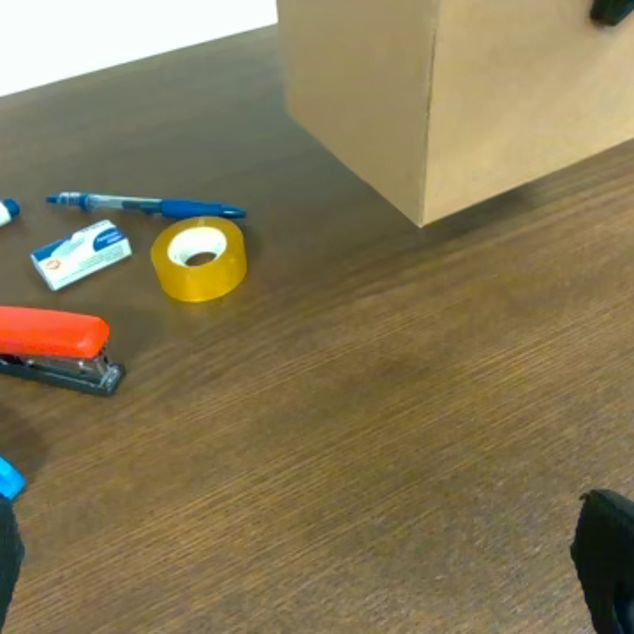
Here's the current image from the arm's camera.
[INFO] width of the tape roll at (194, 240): 5 cm
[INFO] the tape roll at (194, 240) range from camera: 34 cm
